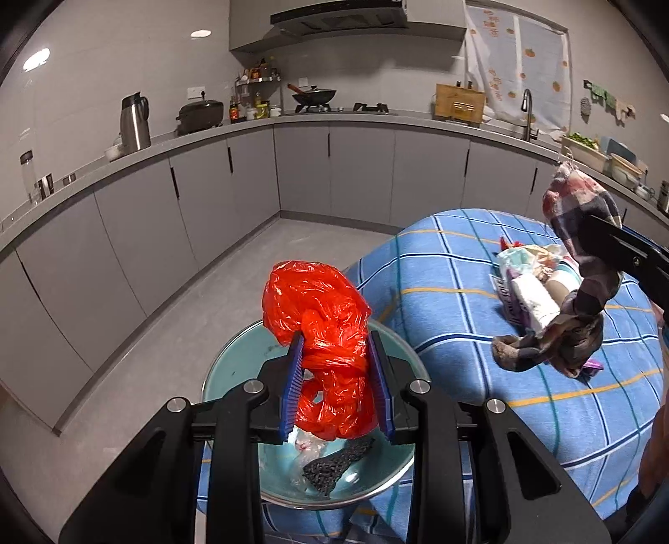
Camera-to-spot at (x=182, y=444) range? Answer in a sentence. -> Its depth is about 1.9 inches.
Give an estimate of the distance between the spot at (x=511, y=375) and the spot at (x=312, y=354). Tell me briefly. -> About 8.1 inches.
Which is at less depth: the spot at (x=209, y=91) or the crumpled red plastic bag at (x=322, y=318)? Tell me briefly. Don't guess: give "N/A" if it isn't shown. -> the crumpled red plastic bag at (x=322, y=318)
